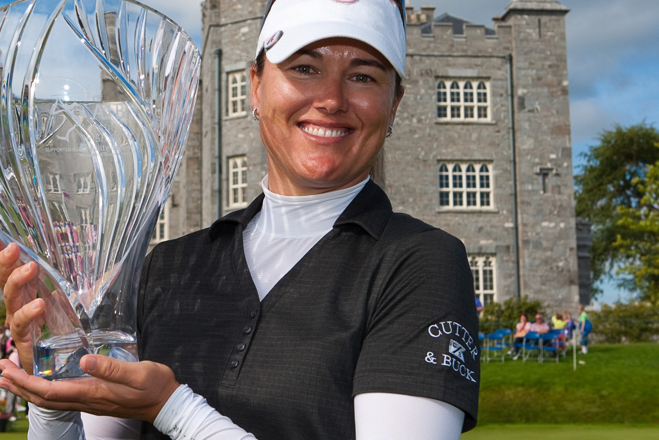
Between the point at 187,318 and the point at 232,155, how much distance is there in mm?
34617

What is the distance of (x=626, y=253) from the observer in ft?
180

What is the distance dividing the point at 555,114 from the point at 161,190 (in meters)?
37.3

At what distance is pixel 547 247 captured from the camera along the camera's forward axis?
36.6 metres

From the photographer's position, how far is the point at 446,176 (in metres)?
37.1

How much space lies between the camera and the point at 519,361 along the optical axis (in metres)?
25.7

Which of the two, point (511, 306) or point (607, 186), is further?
point (607, 186)

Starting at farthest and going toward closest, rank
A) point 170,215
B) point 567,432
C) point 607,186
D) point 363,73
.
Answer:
1. point 607,186
2. point 170,215
3. point 567,432
4. point 363,73

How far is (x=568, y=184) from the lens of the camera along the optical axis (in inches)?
1473

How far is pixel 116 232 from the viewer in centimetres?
176

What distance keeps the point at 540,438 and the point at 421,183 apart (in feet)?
73.5

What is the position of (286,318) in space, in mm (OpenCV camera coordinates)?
(-87, 196, 1837)

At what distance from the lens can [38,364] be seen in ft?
5.09

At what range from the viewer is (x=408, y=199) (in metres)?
36.3

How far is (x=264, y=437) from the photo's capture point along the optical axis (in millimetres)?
1744

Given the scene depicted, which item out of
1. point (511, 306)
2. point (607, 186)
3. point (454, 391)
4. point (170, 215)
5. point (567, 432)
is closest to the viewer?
point (454, 391)

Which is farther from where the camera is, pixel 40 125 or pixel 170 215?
pixel 170 215

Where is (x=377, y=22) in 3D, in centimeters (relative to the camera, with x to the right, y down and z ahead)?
(10, -42, 194)

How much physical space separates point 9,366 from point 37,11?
69cm

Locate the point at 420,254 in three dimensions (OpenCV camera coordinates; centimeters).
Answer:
(17, 7, 179)

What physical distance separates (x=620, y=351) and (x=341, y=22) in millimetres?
27180

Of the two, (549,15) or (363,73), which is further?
(549,15)

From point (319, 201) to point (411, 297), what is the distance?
396 millimetres
